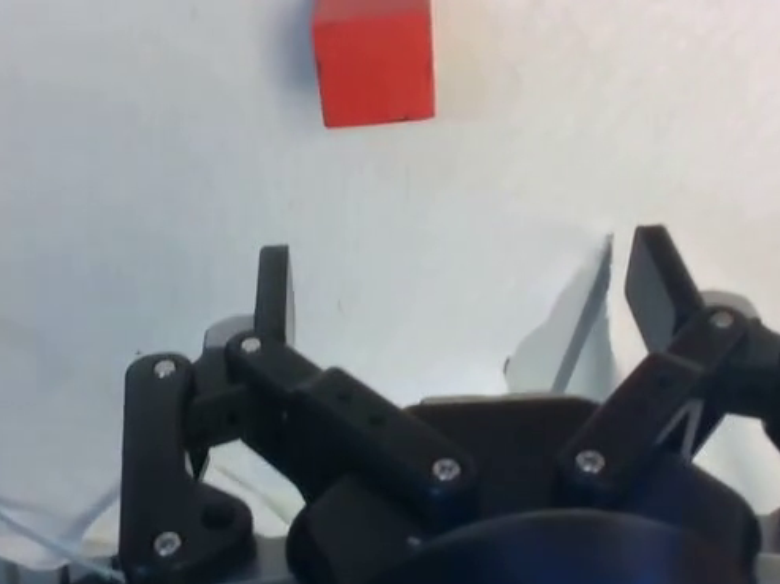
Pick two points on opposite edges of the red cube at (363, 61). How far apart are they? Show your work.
Actual span ≈ 4.9 cm
Opposite edges: (315, 64), (432, 59)
Span in pixels = √((432 − 315)² + (64 − 59)²) = 117 px
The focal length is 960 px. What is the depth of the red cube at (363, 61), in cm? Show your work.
Depth = focal length × actual span ÷ span in pixels = 960 × 4.9 ÷ 117 = 40.2 cm
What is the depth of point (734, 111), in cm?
46.6
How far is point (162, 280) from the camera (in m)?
0.559
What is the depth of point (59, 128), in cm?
49.8
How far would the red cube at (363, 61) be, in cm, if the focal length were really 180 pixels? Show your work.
Depth = focal length × actual span ÷ span in pixels = 180 × 4.9 ÷ 117 = 7.5 cm
